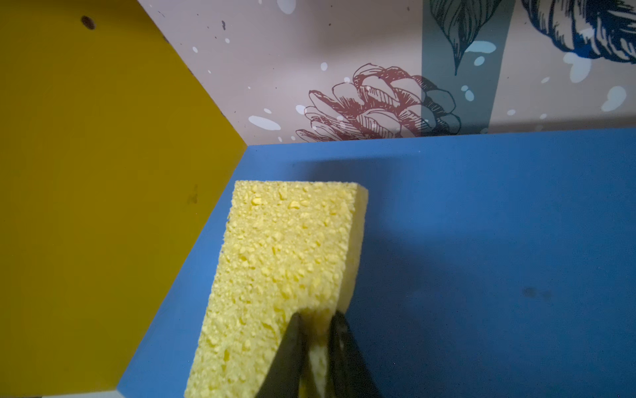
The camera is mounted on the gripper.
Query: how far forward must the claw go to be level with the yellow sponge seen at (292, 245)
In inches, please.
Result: Around 0.6 in.
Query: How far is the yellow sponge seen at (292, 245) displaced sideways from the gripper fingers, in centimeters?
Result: 1.1 cm left.
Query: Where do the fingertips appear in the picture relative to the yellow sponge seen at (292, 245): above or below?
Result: Below.
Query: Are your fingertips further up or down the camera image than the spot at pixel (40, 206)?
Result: Down.
